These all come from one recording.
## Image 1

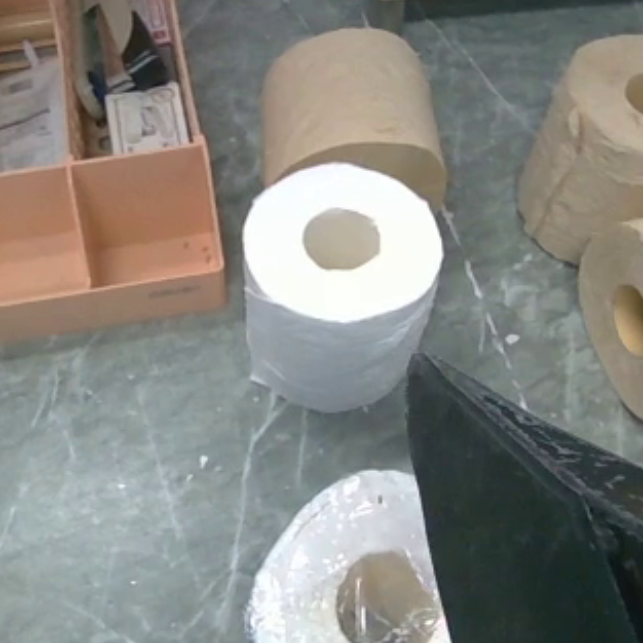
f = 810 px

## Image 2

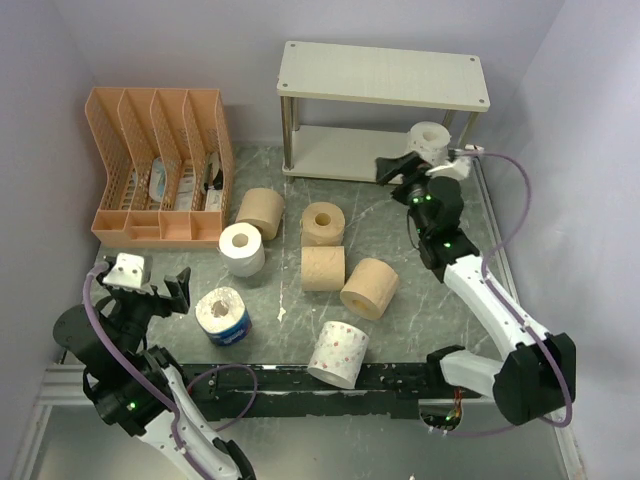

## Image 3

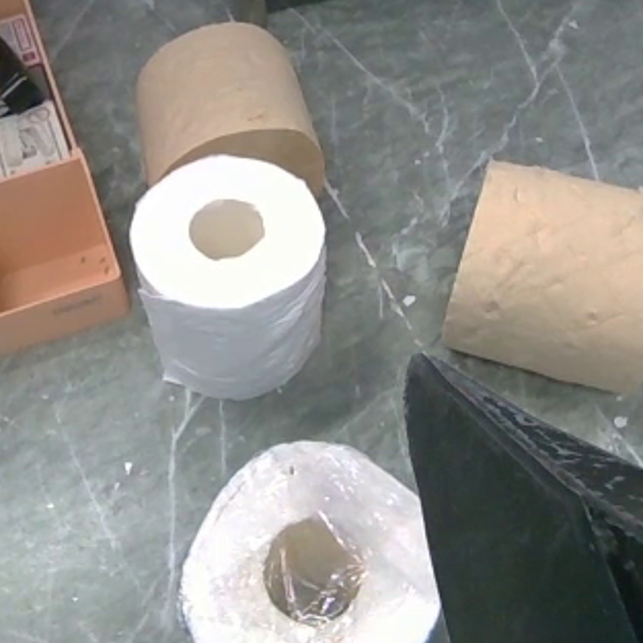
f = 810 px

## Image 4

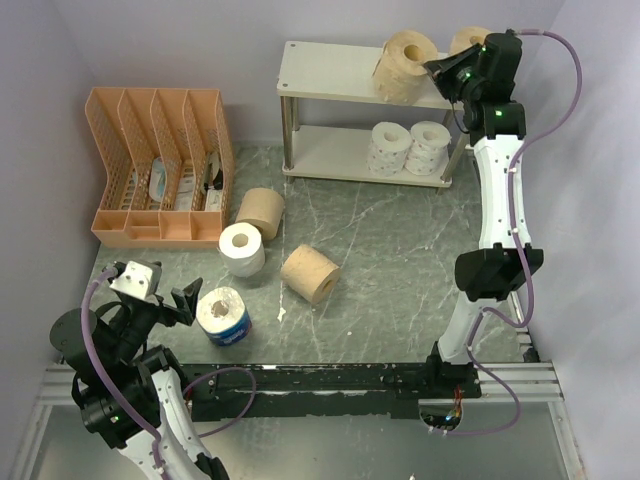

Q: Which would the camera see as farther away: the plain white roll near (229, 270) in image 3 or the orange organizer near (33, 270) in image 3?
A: the orange organizer
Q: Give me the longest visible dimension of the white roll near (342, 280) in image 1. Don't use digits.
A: one hundred forty-one millimetres
